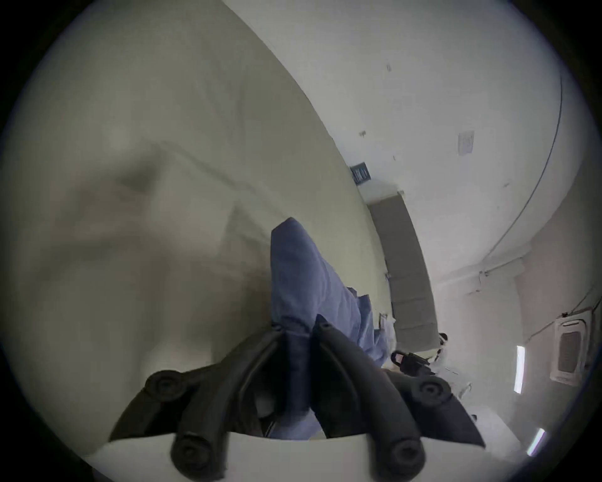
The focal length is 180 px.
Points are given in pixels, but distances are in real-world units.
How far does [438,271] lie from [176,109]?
4.920 metres

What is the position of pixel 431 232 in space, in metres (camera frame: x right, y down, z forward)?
(1.673, -0.113, 1.894)

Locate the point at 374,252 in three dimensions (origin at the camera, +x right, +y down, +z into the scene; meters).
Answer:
(0.388, 0.056, 0.886)

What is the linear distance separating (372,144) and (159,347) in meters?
1.241

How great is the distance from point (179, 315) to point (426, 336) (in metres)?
1.163

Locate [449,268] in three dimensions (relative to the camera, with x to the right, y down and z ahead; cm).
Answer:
(371.2, 66.6, 340.2)

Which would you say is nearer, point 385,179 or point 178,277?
point 178,277

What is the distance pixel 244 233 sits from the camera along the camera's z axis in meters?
0.144

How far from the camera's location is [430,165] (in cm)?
104.5

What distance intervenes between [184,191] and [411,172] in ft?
4.836

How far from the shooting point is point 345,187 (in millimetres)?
674

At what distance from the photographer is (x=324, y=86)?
0.661m

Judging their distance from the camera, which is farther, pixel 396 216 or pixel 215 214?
pixel 396 216

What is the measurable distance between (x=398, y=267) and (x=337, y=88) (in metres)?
1.096

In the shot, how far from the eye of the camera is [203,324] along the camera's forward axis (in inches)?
3.58

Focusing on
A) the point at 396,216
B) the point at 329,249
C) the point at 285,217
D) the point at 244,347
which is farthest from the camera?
the point at 396,216

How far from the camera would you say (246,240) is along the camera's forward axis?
0.145 m

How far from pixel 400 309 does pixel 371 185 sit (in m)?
0.931

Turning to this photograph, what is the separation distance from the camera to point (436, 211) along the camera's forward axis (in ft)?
4.985

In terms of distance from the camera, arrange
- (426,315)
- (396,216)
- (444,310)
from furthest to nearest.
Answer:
1. (444,310)
2. (396,216)
3. (426,315)

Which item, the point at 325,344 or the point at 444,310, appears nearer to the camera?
the point at 325,344

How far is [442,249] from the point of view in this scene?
2370 millimetres

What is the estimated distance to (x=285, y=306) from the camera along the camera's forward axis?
9.8 cm
